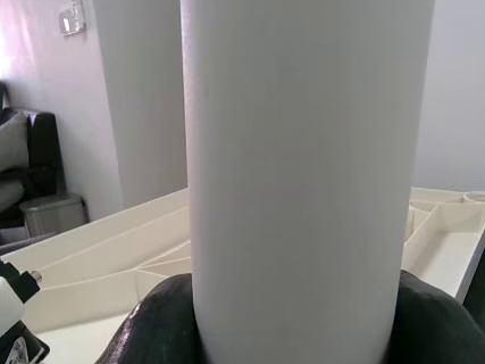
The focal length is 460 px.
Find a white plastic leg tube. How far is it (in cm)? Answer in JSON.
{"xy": [304, 73], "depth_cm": 5.7}
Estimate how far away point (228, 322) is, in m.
0.068
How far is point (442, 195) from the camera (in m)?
0.514
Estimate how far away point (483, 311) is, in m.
0.312
